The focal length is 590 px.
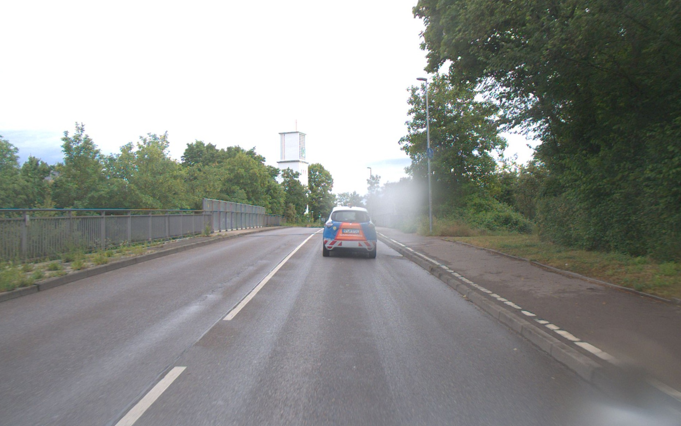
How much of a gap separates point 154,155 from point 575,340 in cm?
4849

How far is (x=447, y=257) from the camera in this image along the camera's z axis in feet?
55.1

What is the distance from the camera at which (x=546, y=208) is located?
18.2 metres

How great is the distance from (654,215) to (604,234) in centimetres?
196

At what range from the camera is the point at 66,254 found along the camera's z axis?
14.3 m

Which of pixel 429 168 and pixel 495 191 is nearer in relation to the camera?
pixel 429 168

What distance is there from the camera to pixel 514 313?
8.00m

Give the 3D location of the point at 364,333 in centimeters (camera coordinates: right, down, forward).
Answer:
(30, 140, 723)

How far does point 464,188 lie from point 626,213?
26.3 m

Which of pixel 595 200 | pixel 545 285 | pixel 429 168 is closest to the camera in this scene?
pixel 545 285

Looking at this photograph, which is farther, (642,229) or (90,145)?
(90,145)

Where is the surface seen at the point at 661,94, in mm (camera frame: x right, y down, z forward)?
(6541, -2296, 11892)

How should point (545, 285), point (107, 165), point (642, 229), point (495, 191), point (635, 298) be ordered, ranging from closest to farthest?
point (635, 298)
point (545, 285)
point (642, 229)
point (495, 191)
point (107, 165)

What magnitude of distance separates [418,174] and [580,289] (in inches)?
1241

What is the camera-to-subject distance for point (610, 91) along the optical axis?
13.0 m

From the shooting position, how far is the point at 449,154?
130ft

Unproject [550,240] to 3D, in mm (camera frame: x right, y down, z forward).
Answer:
(6559, 826, 18289)

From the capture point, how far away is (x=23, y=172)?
1690 inches

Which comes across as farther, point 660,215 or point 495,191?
point 495,191

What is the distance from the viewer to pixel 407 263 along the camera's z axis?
16832 millimetres

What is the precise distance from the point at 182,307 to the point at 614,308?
245 inches

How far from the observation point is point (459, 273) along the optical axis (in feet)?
42.1

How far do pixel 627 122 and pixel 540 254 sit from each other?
3.75 metres
